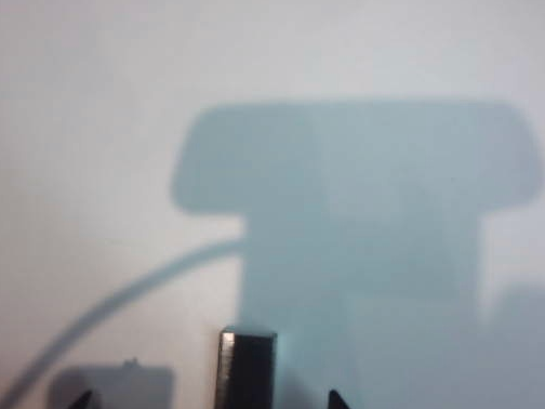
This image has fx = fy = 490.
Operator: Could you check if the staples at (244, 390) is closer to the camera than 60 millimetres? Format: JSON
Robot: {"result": false}
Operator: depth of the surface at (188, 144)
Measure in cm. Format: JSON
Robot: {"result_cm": 11.8}
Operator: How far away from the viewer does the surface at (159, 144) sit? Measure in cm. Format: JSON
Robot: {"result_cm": 11.9}
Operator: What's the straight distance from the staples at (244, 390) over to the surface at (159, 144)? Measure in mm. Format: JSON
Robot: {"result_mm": 60}
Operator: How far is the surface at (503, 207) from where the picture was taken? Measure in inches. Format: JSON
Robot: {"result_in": 4.4}
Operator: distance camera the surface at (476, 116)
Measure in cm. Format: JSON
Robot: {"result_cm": 11.5}
